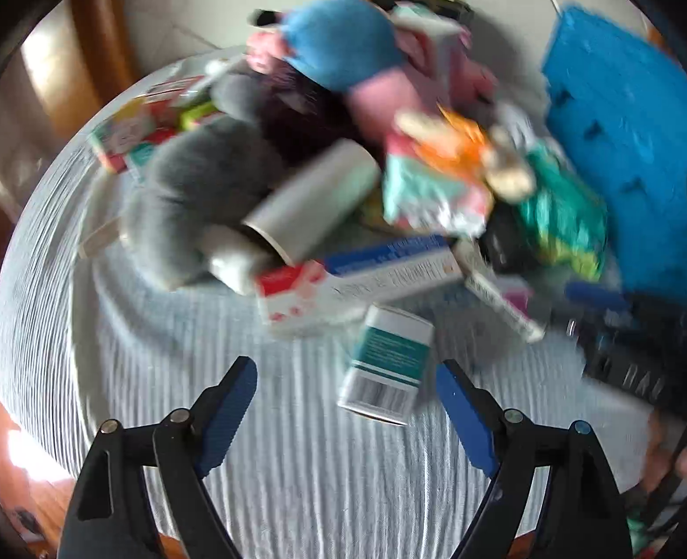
Say the depth of the white roll @ x=314, y=198. (Unit: inches)
Roughly 8 inches

4 inches: is point x=374, y=236 farther than that from the camera? True or false?
True

Determine whether the pale striped cloth @ x=301, y=475 is positioned farther from the camera than point x=359, y=235. True or false?
False

Compute the depth of the grey plush @ x=191, y=189 in camera coordinates. (Unit: inches)
Roughly 7 inches

Please tell me whether point x=415, y=431 or point x=144, y=116 is farther from the camera.
Point x=144, y=116

